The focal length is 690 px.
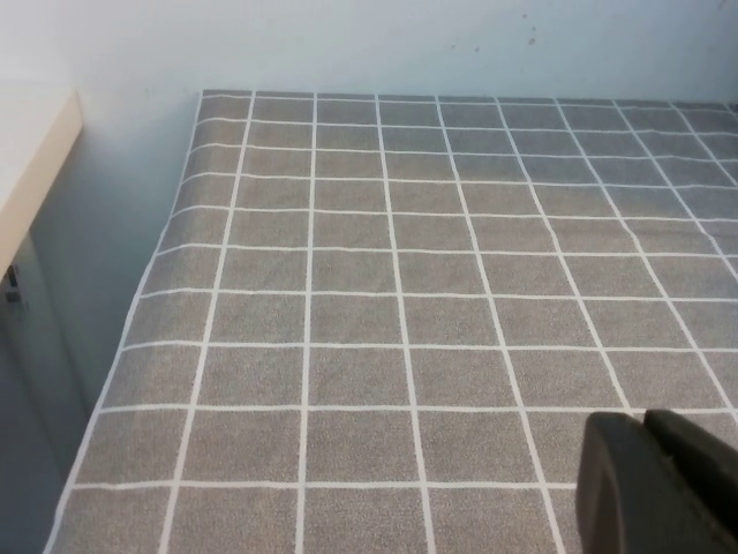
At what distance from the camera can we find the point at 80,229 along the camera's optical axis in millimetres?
577

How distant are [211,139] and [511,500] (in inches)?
12.20

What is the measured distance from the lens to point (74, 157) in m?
0.538

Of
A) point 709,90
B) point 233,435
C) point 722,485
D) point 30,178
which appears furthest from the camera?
point 709,90

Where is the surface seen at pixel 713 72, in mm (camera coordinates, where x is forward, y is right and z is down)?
(546, 271, -167)

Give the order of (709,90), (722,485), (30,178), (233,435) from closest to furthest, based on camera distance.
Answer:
(722,485), (233,435), (30,178), (709,90)

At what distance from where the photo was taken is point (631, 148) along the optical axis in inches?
19.18

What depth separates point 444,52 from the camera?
1.691ft

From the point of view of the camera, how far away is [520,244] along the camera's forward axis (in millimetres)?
390

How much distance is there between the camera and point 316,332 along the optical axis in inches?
12.84

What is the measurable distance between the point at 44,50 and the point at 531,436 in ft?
1.372

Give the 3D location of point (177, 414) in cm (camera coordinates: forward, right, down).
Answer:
(28.3, -7.6, 5.2)

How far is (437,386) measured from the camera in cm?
30.5

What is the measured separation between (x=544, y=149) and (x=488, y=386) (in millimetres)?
232

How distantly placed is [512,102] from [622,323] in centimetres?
25.1

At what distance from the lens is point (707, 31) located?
52.7 centimetres

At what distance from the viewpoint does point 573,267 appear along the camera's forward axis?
0.377 meters

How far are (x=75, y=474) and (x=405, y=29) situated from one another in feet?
1.238

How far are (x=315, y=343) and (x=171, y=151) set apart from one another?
0.287m

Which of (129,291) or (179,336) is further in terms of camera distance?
(129,291)

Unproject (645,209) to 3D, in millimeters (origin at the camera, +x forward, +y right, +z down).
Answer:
(425, 170, -47)

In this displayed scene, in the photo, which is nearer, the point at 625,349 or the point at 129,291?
the point at 625,349

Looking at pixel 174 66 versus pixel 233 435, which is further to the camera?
pixel 174 66
